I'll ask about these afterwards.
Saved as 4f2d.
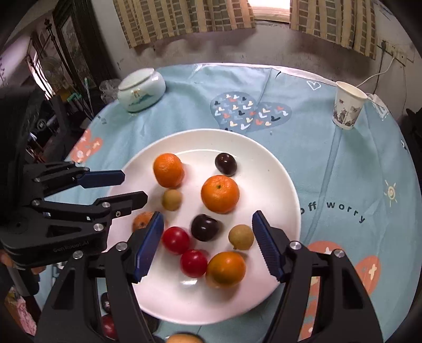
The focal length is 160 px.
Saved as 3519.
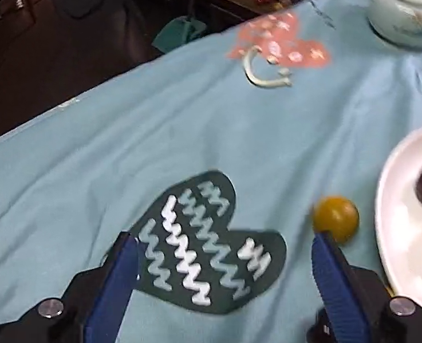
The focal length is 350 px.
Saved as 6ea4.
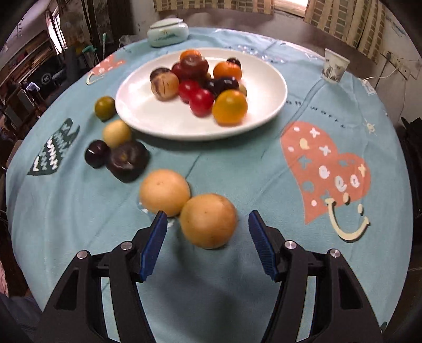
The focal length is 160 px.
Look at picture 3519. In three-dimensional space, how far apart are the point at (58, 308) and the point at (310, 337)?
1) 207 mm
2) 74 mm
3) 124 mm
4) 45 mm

1

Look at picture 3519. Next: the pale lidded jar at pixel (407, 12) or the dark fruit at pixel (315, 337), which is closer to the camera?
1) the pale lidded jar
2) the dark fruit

2

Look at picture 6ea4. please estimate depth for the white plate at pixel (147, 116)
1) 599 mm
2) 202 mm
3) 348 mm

2

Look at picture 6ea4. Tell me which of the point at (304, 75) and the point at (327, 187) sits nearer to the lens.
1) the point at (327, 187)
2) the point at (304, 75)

1

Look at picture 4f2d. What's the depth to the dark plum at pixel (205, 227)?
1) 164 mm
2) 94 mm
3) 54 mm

1

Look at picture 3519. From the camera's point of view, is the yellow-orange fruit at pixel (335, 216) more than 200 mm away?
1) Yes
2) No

1

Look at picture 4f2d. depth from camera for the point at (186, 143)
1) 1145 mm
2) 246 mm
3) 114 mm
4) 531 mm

2

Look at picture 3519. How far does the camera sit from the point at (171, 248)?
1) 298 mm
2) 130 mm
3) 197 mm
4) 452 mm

1

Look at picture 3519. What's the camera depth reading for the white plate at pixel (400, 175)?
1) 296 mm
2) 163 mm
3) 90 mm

1

